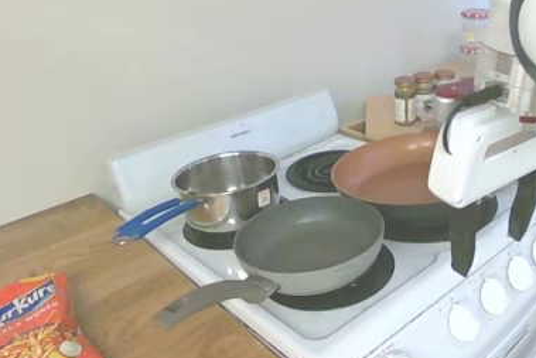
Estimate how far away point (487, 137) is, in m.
0.461
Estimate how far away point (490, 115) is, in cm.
46.0
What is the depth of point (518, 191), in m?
0.585
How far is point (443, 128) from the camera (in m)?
0.466
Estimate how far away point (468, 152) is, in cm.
45.2
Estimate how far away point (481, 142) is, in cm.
45.8
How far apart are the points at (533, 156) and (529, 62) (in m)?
0.180
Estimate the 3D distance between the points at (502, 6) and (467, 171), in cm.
13.9
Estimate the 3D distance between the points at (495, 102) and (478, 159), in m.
0.053
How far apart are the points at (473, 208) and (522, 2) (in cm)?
21.2
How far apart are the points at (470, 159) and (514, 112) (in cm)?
6.2
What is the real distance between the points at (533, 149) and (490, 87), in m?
0.092
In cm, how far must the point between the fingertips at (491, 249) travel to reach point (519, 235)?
4.1
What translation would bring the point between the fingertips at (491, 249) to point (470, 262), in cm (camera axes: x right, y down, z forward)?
-3.2, 0.5, -3.9
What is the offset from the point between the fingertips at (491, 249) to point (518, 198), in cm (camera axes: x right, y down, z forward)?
3.1, -5.3, 0.7
